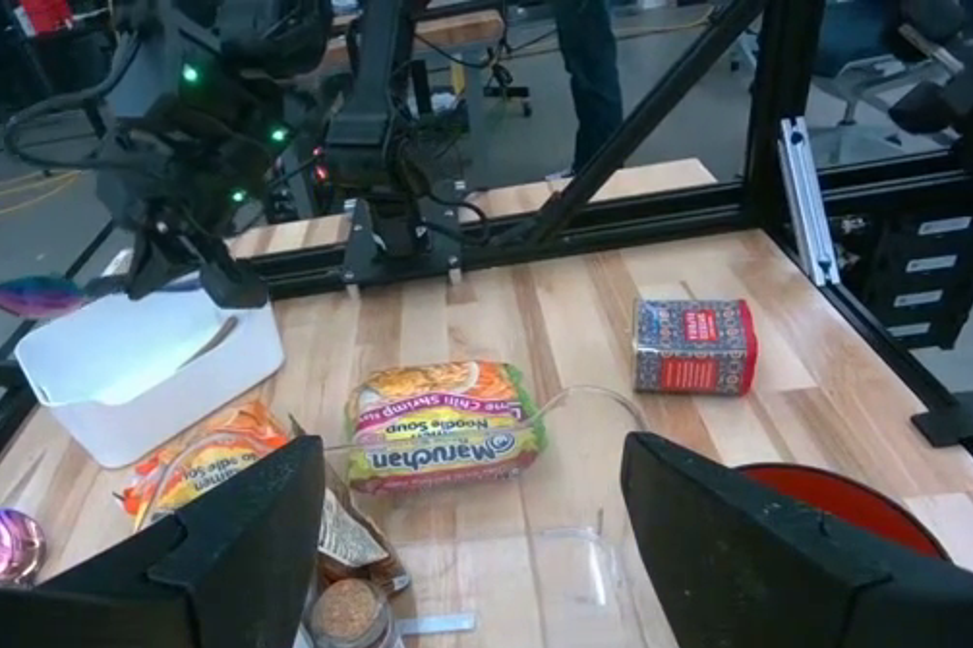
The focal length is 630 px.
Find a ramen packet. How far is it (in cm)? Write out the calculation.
Pixel: (445, 428)
Edge pixels: (348, 435), (534, 415)
Size in pixels = sqrt((534 - 348)^2 + (435 - 415)^2) = 187 px
Real size ≈ 12.9 cm
Distance from the camera = focal length * real size / size in pixels = 630 * 12.9 / 187 = 43.5 cm
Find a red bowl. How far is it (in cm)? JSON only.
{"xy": [840, 496], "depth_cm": 30.8}
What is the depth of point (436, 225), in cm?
65.7
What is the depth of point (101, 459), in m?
0.500
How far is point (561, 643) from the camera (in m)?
0.335
